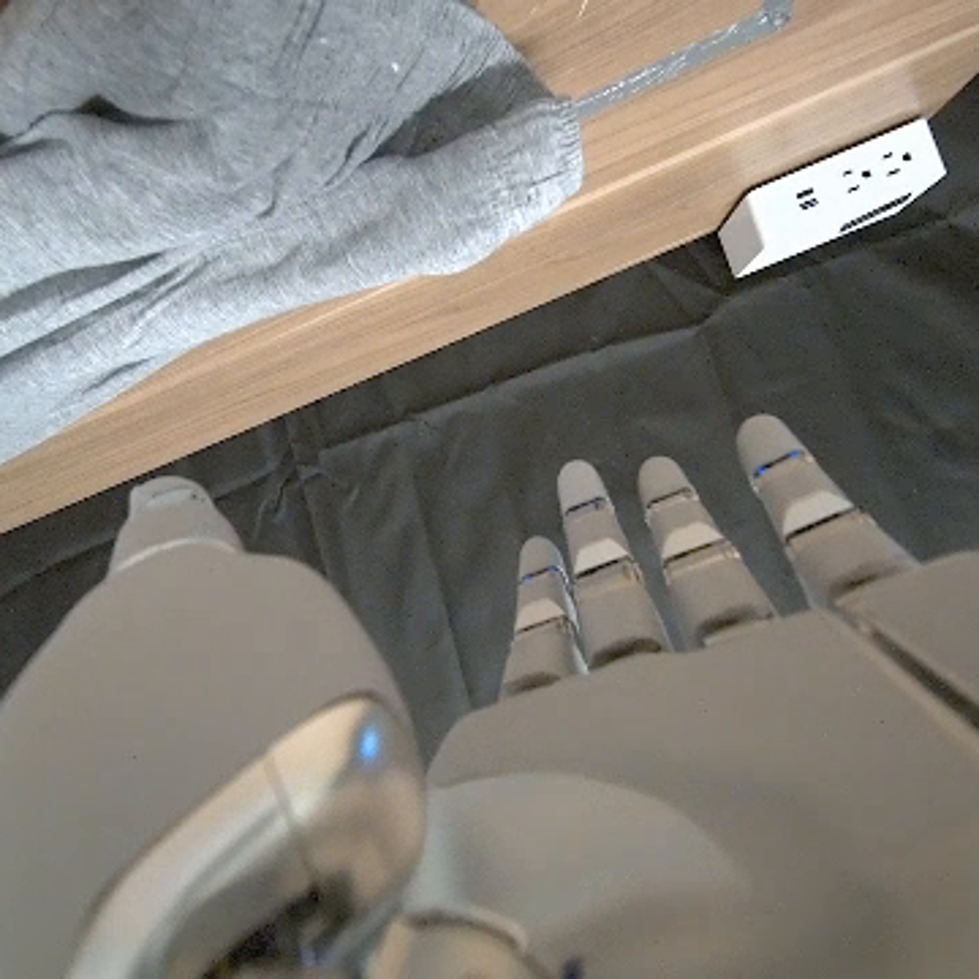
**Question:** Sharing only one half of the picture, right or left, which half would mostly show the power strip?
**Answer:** right

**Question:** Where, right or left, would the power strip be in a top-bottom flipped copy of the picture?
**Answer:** right

